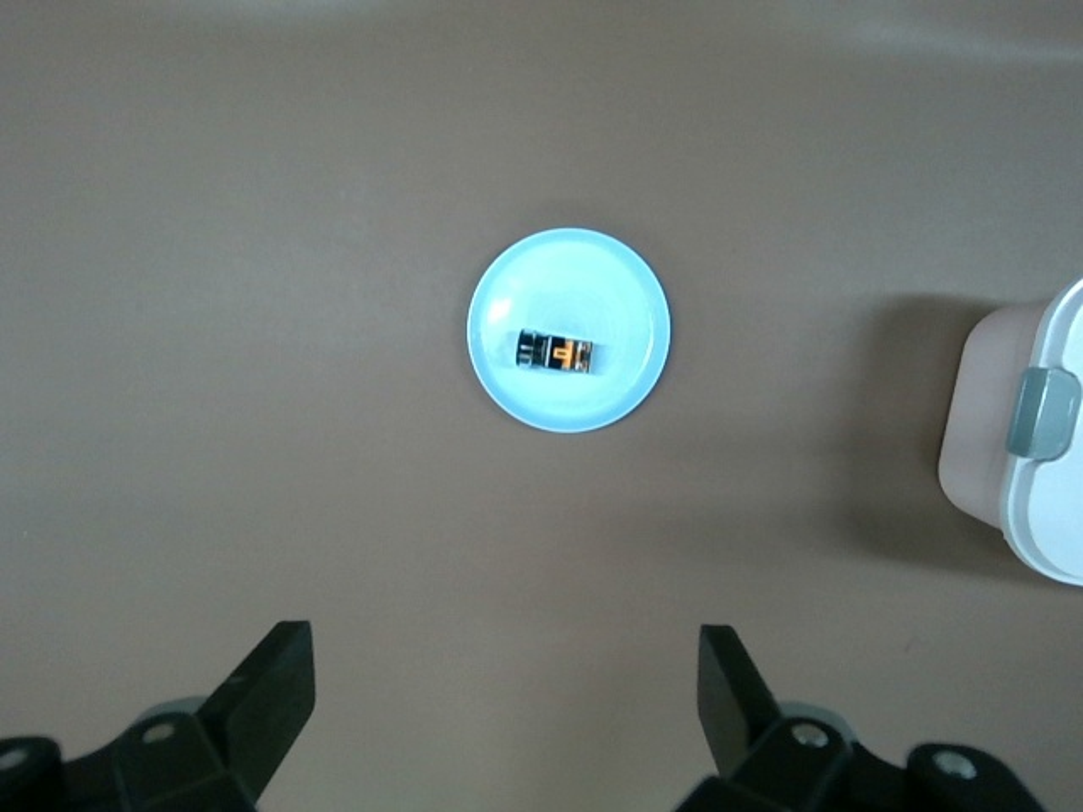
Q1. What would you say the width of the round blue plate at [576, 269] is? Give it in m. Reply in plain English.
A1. For the round blue plate at [576, 269], the width is 0.189 metres.

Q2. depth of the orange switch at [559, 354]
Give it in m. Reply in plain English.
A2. The range from the camera to the orange switch at [559, 354] is 0.585 metres.

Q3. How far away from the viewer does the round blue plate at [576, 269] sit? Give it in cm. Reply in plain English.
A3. In camera coordinates, the round blue plate at [576, 269] has a depth of 60.9 centimetres.

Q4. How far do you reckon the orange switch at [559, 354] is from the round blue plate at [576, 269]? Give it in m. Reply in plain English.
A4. From the orange switch at [559, 354] to the round blue plate at [576, 269] it is 0.086 metres.

